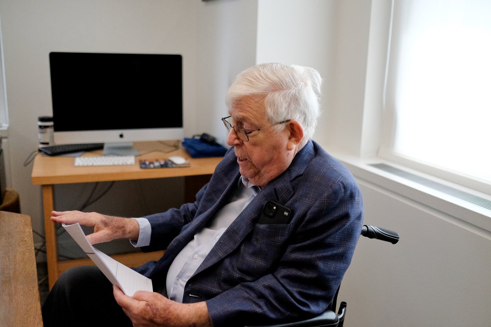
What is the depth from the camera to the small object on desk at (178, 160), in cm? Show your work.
Opposite edges: (168, 159), (186, 160)
Real span parallel to the image plane ~ 9.3 cm
Span in pixels = sqrt((186 - 168)**2 + (160 - 159)**2) = 18 px
Focal length ~ 460 px
Depth = focal length * real span / span in pixels = 460 * 9.3 / 18 = 237.7 cm
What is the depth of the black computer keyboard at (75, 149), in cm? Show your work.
Opposite edges: (39, 151), (103, 145)
Real span parallel to the image plane ~ 35.9 cm
Span in pixels = sqrt((103 - 39)**2 + (151 - 145)**2) = 64 px
Depth = focal length * real span / span in pixels = 460 * 35.9 / 64 = 258.0 cm
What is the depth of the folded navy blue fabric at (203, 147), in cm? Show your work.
Opposite edges: (182, 144), (227, 150)
Real span parallel to the image plane ~ 25.6 cm
Span in pixels = sqrt((227 - 182)**2 + (150 - 144)**2) = 45 px
Depth = focal length * real span / span in pixels = 460 * 25.6 / 45 = 261.7 cm
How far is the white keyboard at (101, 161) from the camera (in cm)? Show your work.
Opposite edges: (74, 161), (135, 160)
Real span parallel to the image plane ~ 31.0 cm
Span in pixels = sqrt((135 - 74)**2 + (161 - 160)**2) = 61 px
Depth = focal length * real span / span in pixels = 460 * 31.0 / 61 = 233.8 cm
